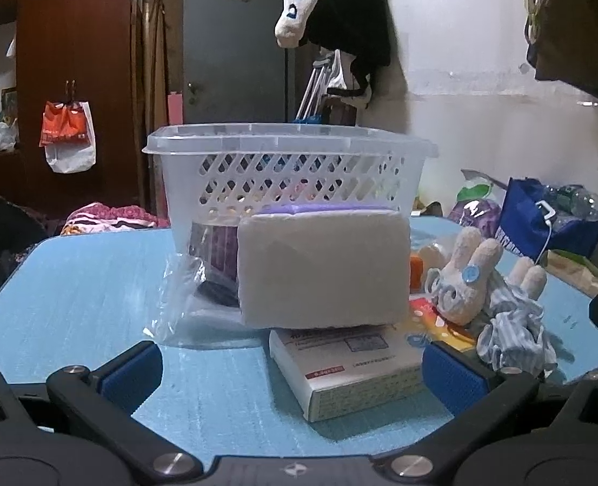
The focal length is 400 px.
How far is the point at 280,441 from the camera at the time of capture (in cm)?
19.1

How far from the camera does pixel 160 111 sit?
8.631 ft

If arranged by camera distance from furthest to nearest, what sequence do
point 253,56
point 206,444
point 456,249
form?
point 253,56, point 456,249, point 206,444

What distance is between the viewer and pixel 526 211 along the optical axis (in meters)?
0.78

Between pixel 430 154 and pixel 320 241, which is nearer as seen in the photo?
pixel 320 241

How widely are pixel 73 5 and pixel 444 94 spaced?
221.9 cm

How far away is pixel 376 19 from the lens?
1413 millimetres

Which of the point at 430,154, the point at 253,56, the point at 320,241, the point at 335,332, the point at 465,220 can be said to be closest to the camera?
the point at 320,241

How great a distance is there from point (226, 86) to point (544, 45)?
8.128ft

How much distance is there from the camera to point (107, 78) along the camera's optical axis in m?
2.14

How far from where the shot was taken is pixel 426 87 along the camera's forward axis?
1304 mm

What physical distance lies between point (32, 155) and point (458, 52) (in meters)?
2.41

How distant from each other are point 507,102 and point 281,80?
2183 millimetres

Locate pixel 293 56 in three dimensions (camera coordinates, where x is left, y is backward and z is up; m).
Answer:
(0.034, -2.799, 1.396)

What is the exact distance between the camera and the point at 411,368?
0.22m

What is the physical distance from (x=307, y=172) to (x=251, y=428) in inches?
9.21

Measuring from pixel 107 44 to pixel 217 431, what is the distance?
2559 mm

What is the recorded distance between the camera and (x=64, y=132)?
208.0cm

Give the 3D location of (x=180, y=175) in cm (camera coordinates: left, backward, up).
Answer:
(10.5, -34.5, 6.0)

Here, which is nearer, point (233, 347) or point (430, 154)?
point (233, 347)

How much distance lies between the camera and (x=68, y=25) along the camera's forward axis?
1.93 meters

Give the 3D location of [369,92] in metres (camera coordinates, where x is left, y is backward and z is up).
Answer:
(-0.297, -1.610, 0.638)

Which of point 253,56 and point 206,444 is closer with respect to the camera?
point 206,444
